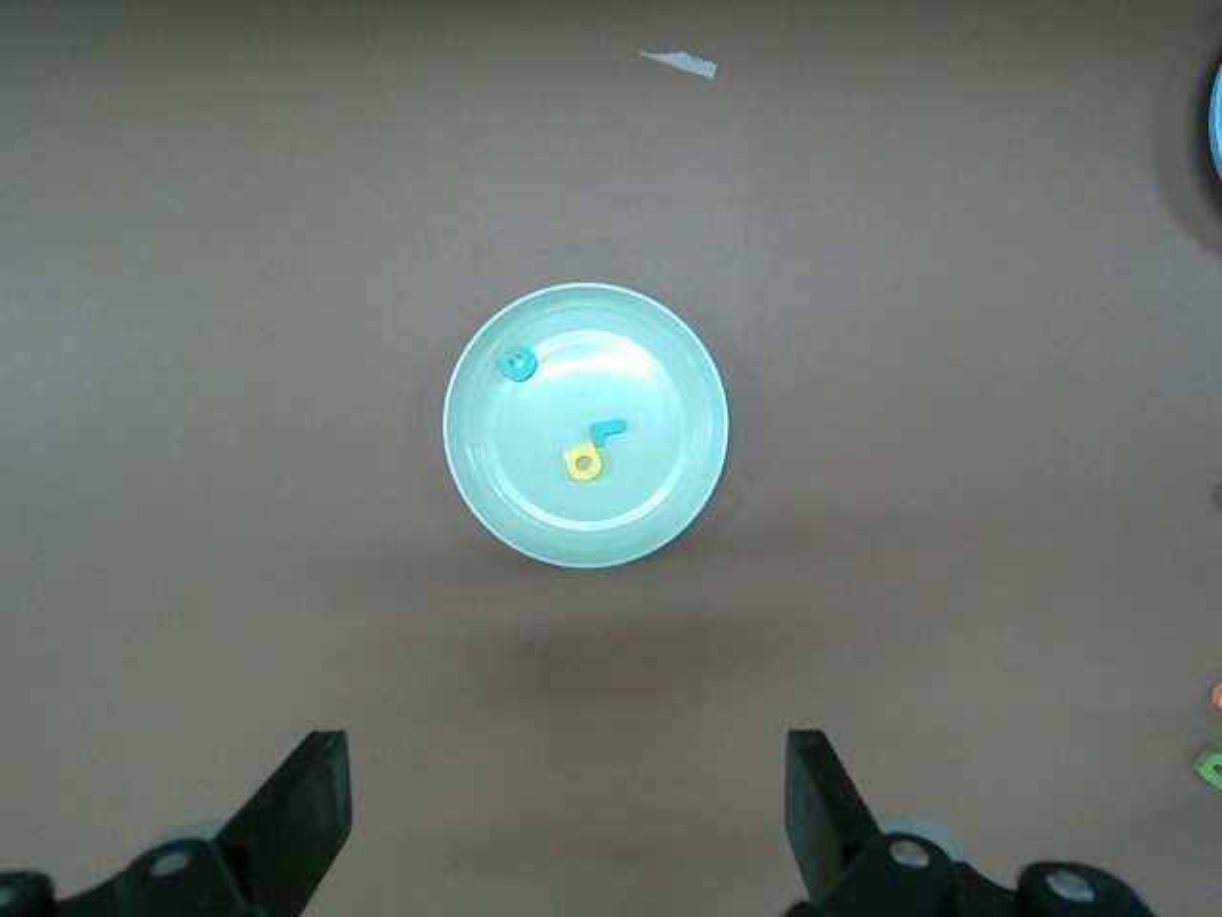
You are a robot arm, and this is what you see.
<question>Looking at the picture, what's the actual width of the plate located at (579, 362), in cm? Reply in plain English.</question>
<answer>In reality, the plate located at (579, 362) is 19.8 centimeters wide.</answer>
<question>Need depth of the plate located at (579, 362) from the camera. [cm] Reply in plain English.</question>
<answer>The range from the camera to the plate located at (579, 362) is 52.9 centimeters.</answer>
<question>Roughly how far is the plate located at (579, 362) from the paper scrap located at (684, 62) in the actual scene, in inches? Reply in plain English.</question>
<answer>distance from the plate located at (579, 362) to the paper scrap located at (684, 62) is roughly 8.7 inches</answer>
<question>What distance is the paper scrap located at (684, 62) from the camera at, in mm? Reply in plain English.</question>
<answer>The paper scrap located at (684, 62) lies at roughly 514 millimeters from the camera.</answer>
